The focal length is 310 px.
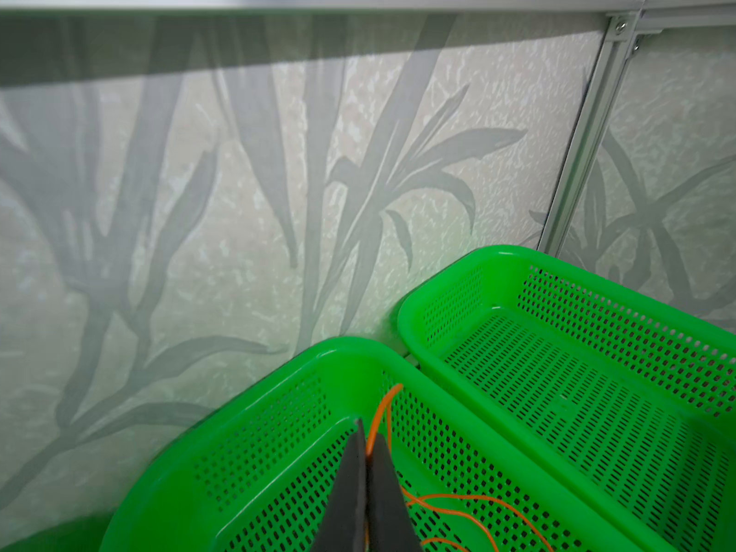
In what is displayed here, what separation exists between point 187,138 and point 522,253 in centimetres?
43.9

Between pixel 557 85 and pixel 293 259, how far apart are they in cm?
42.4

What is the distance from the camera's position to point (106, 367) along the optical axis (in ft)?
0.708

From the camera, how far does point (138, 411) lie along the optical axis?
0.802 feet

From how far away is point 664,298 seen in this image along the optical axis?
0.512 m

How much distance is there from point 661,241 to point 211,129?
0.636 meters

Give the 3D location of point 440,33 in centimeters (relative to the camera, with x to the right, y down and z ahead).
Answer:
(6.3, -19.9, 27.0)

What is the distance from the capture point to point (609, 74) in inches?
17.29

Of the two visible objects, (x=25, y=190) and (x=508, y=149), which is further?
(x=508, y=149)

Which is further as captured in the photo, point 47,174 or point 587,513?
point 587,513

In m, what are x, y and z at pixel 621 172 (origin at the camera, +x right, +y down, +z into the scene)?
(0.407, -0.156, 0.495)

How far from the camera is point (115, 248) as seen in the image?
191mm

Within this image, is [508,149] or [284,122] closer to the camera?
[284,122]

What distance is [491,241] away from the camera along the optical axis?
501mm

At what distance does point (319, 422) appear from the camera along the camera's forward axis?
13.90 inches

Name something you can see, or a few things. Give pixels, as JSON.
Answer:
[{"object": "orange cable", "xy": [453, 496]}]

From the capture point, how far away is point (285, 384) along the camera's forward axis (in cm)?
30.9

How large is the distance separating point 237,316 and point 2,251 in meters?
0.138
